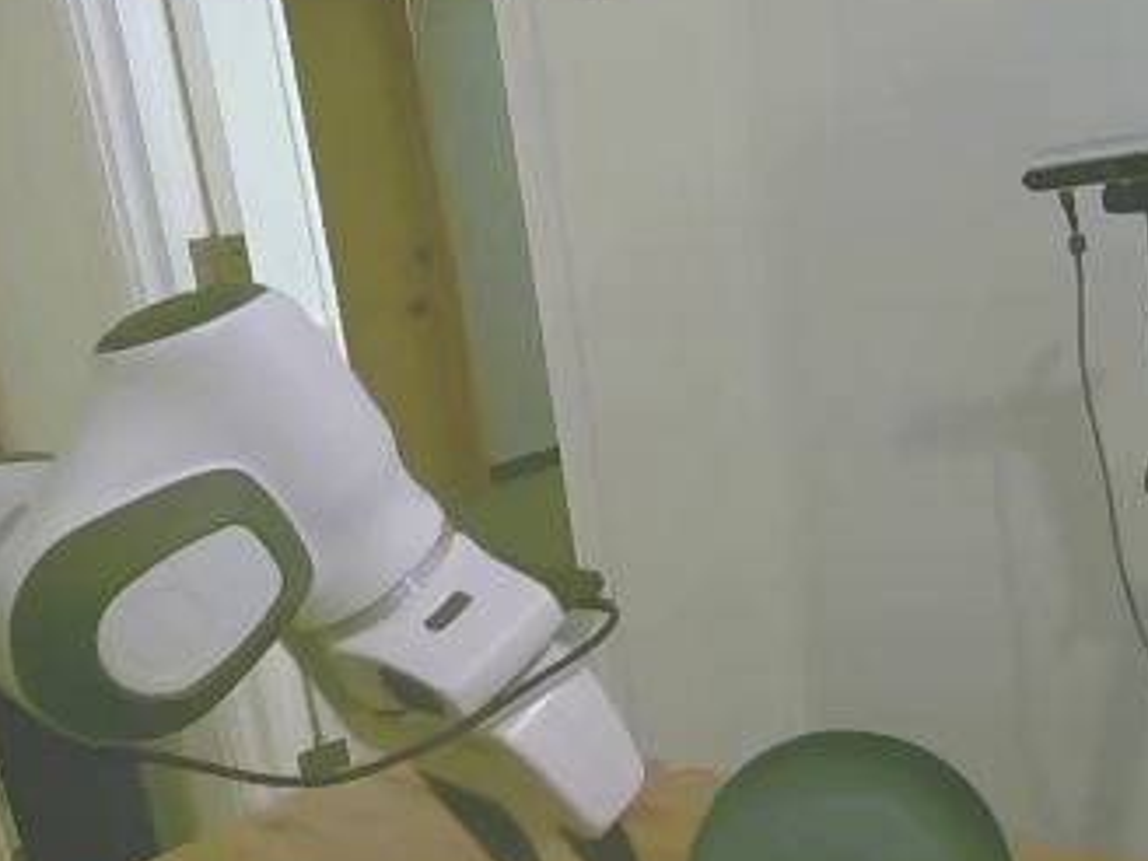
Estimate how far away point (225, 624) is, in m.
0.499
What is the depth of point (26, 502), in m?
0.517
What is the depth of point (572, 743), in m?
0.559
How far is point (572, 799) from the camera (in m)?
0.561
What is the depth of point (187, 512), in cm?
48.8
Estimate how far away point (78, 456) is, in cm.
49.9
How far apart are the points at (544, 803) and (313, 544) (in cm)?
15.1
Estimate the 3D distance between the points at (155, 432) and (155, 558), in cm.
5.1
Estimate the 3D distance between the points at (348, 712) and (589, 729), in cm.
18.0
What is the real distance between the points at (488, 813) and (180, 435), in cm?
28.4
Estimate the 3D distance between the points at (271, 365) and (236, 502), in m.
0.055
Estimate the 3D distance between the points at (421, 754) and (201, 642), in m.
0.181
